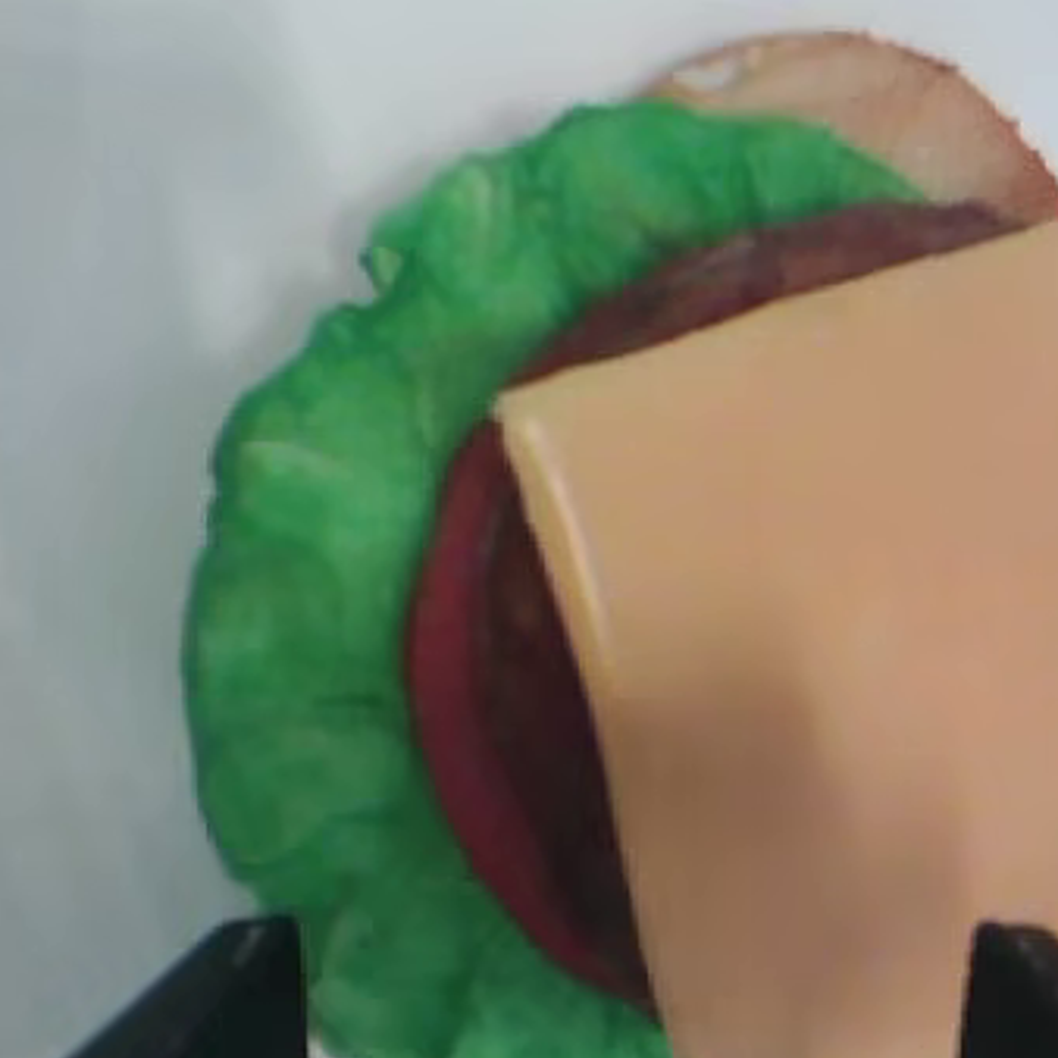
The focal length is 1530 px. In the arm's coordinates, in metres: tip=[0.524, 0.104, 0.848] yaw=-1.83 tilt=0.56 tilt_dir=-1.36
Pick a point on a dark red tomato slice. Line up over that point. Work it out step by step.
Dark red tomato slice: at (461, 668)
Where the gripper would land: (425, 847)
Error right in the picture: about 0.001 m
Error up in the picture: about 0.020 m
Picture right, in the arm's axes = (cos(yaw), sin(yaw)) = (cos(-1.83), sin(-1.83)) = (-0.256, -0.967)
Picture up, in the arm's axes = (-sin(yaw), cos(yaw)) = (0.967, -0.256)
Move = error right * picture right + error up * picture up = 0.001 * (-0.256, -0.967) + 0.020 * (0.967, -0.256) = (0.019, -0.006) m
Target = tip + move = (0.524, 0.104) + (0.019, -0.006) = (0.543, 0.098) m
Length of the move = sqrt(0.019^2 + (-0.006)^2) = 0.01992 m
Lined up before moving (within 0.02 m)? 0.01992 < 0.02, so yes
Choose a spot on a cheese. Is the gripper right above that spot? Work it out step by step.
Cheese: at (906, 668)
Where the gripper would land: (425, 847)
Error right in the picture: about 0.039 m
Error up in the picture: about 0.020 m
Picture right, in the arm's axes = (cos(yaw), sin(yaw)) = (cos(-1.83), sin(-1.83)) = (-0.256, -0.967)
Picture up, in the arm's axes = (-sin(yaw), cos(yaw)) = (0.967, -0.256)
Move = error right * picture right + error up * picture up = 0.039 * (-0.256, -0.967) + 0.020 * (0.967, -0.256) = (0.009, -0.043) m
Target = tip + move = (0.524, 0.104) + (0.009, -0.043) = (0.533, 0.061) m
Length of the move = sqrt(0.009^2 + (-0.043)^2) = 0.044 m
Lined up (within 0.02 m)? 0.044 >= 0.02, so no
